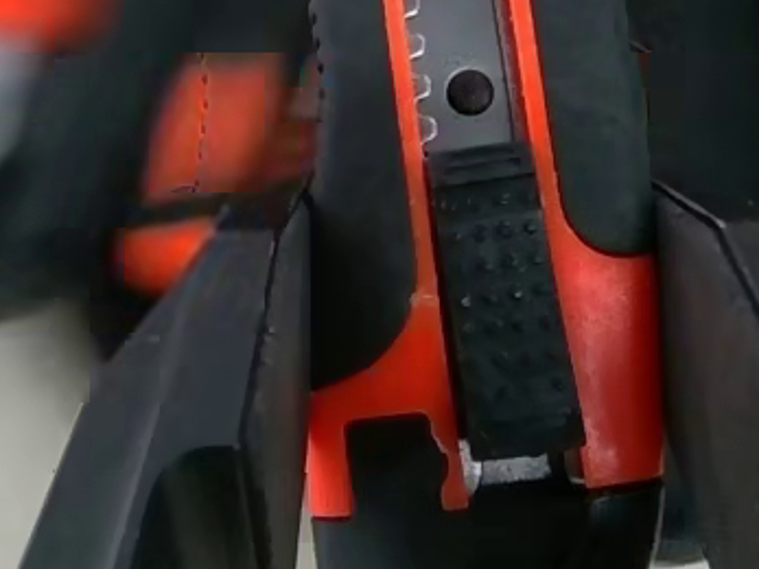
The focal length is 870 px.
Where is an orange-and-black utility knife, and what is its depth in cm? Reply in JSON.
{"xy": [484, 421], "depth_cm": 8.9}
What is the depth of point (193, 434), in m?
0.063
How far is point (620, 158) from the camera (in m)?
0.097
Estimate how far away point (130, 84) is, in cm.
16.4
